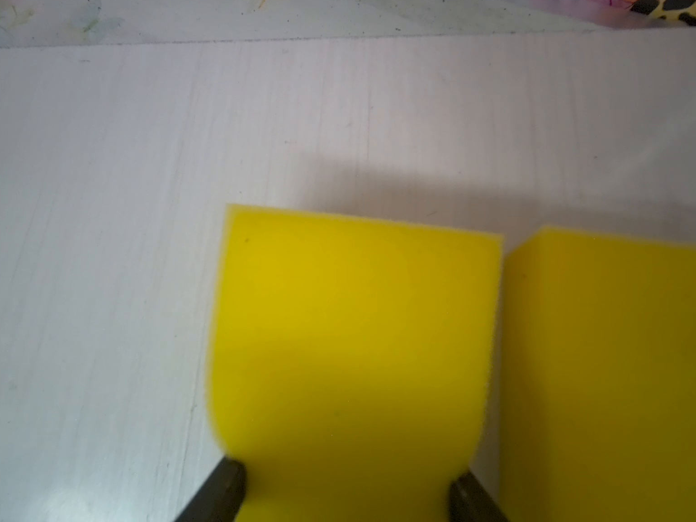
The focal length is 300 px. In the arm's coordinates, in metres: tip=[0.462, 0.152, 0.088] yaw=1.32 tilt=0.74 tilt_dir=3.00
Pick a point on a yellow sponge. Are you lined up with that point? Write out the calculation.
Yellow sponge: pixel (642, 328)
Where the gripper would land if lowered straight down: (336, 440)
Offset right in the picture ≈ 0.085 m
Offset up in the picture ≈ 0.030 m
Picture right, in the arm's axes = (cos(yaw), sin(yaw)) = (cos(1.32), sin(1.32)) = (0.248, 0.969)
Picture up, in the arm's axes = (-sin(yaw), cos(yaw)) = (-0.969, 0.248)
Move = offset right · picture right + offset up · picture up = 0.085 · (0.248, 0.969) + 0.030 · (-0.969, 0.248) = (-0.008, 0.090) m
Target = tip + move = (0.462, 0.152) + (-0.008, 0.090) = (0.454, 0.242) m
Distance to move = √((-0.008)² + 0.090²) = 0.090 m
Lined up (within 0.02 m)? 0.090 ≥ 0.02, so no
